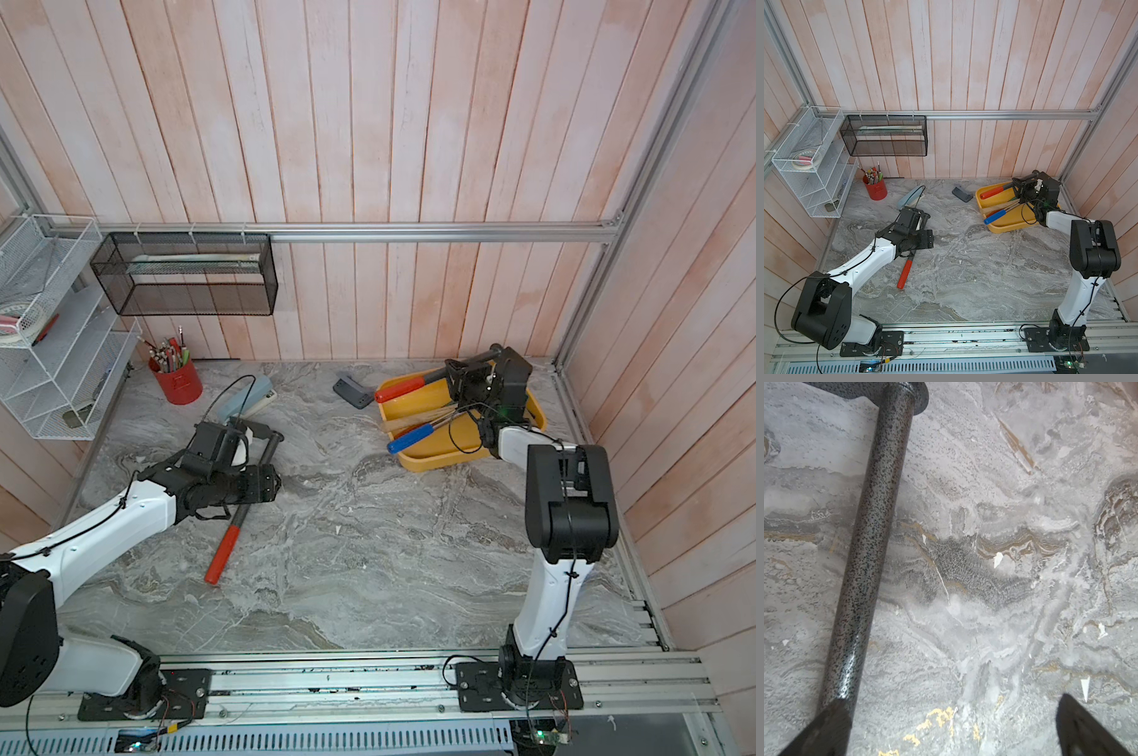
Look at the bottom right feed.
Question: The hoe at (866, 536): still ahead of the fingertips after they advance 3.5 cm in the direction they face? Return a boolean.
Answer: true

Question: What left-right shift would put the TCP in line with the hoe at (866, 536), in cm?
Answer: 5.1 cm to the left

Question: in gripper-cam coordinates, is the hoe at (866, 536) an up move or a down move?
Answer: up

